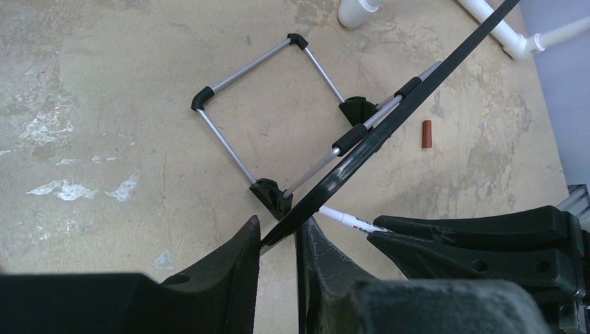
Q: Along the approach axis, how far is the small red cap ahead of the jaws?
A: Roughly 24.1 centimetres.
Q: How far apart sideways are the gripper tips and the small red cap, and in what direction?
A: It's 19.1 centimetres to the right.
